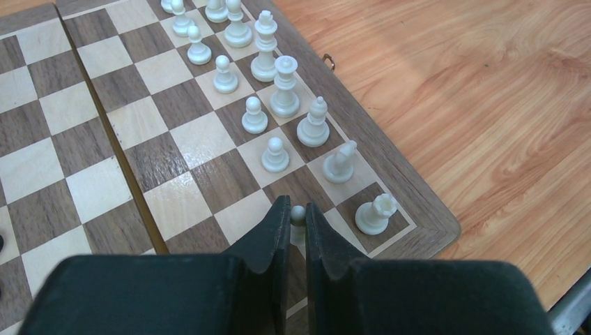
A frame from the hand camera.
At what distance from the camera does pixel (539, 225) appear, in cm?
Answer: 19.8 centimetres
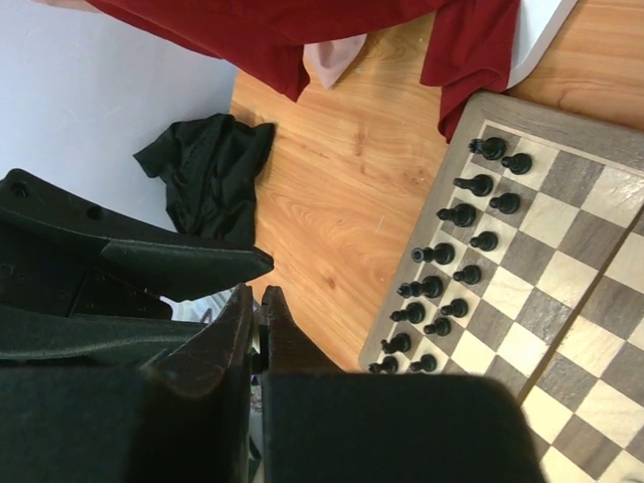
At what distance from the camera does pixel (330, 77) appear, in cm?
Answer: 50.5 centimetres
